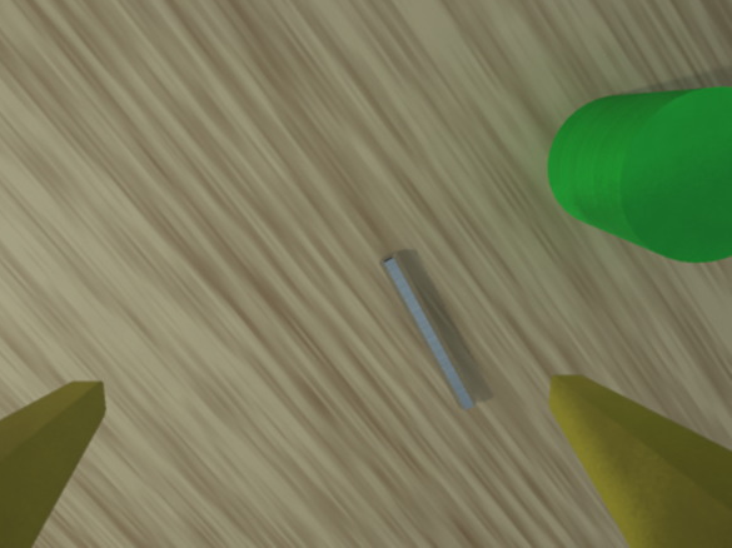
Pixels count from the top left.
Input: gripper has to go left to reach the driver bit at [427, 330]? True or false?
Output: False
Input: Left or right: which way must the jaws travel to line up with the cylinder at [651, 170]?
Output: right
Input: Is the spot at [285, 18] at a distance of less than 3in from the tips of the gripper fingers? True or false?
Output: False
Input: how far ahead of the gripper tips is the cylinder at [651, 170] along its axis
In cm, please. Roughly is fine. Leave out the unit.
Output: 5
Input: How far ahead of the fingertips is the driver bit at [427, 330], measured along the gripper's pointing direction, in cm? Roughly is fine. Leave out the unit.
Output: 11
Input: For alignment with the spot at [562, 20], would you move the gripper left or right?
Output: right
